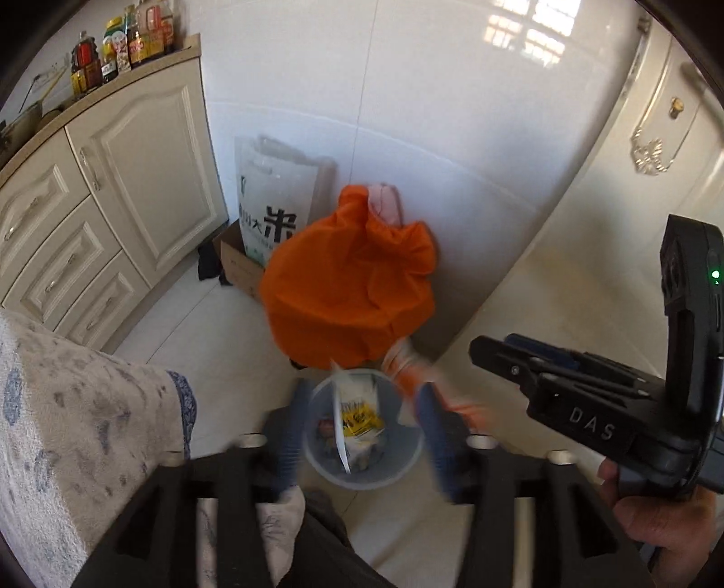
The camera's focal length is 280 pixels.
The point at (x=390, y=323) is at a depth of 521 mm.
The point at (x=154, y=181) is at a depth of 584 mm.
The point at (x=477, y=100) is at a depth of 313 mm.
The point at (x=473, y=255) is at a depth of 553 mm.
